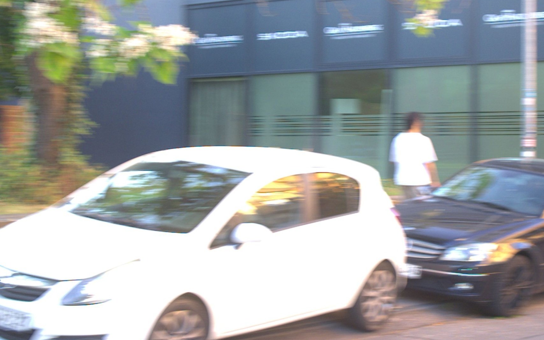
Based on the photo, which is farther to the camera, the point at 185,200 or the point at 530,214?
the point at 530,214

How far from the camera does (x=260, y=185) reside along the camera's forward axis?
26.5ft

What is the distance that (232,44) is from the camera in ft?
76.5

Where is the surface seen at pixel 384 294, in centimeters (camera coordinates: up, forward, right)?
(-105, 927, 96)

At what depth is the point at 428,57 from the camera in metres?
20.4

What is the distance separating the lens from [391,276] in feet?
30.4

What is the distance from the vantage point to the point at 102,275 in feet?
23.2

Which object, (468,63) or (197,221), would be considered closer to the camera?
(197,221)

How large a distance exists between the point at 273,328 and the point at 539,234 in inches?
149

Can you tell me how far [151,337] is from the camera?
23.1ft

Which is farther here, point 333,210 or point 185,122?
point 185,122

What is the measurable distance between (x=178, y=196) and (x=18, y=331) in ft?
8.14

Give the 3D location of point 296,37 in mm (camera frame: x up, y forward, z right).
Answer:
(2692, 22218, 501)

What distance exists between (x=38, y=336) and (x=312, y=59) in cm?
1552

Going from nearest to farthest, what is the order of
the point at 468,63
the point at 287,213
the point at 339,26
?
the point at 287,213, the point at 468,63, the point at 339,26

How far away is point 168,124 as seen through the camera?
2460cm

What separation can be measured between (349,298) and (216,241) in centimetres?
172

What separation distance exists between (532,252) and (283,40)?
1256cm

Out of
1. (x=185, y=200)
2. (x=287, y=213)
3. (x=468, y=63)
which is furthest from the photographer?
(x=468, y=63)

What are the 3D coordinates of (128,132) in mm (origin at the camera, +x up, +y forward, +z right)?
(874, 25289, -3332)

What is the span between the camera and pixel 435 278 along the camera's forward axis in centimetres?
1027

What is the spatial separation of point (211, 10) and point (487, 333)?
15041 mm

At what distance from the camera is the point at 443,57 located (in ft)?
66.1
